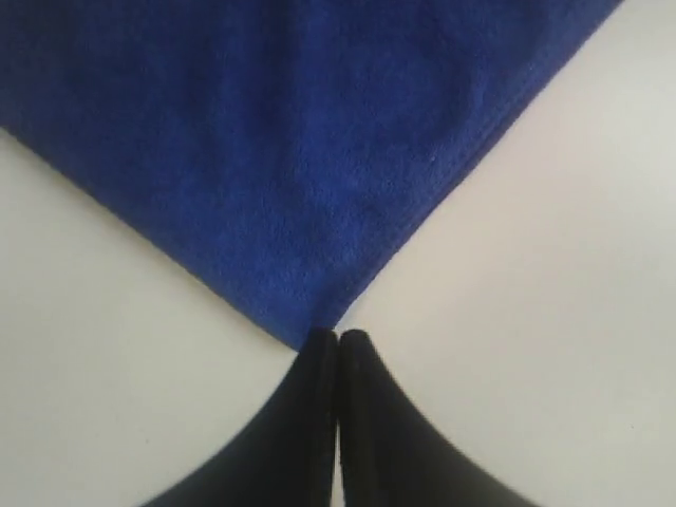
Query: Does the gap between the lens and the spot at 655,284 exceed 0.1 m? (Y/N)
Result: Y
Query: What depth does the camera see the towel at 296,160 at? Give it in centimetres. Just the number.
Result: 20.5
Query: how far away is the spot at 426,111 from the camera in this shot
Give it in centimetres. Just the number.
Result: 20.9
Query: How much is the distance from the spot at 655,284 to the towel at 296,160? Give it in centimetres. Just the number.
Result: 16.6
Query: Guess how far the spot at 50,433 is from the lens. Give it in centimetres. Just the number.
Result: 20.5
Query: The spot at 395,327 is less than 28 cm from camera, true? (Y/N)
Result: Y
